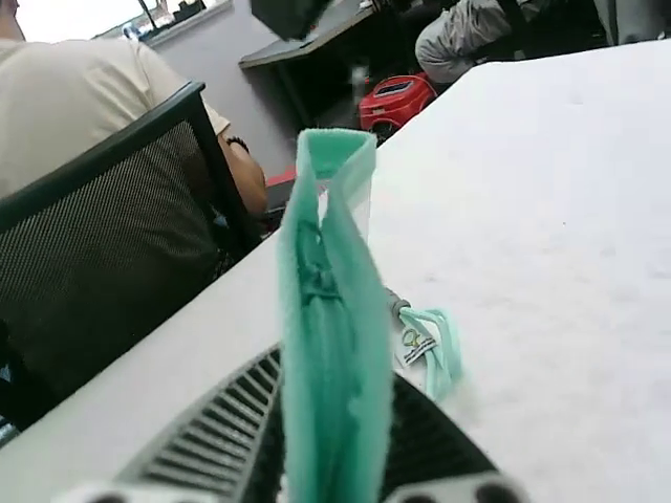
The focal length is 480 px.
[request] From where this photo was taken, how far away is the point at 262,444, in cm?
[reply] Its depth is about 8.9 cm.
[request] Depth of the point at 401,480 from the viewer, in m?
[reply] 0.084 m.
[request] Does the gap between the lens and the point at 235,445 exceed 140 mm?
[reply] No
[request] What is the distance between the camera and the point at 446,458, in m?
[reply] I'd say 0.087 m.
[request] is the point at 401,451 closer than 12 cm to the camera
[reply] Yes
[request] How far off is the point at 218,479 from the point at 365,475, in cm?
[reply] About 2.7 cm.
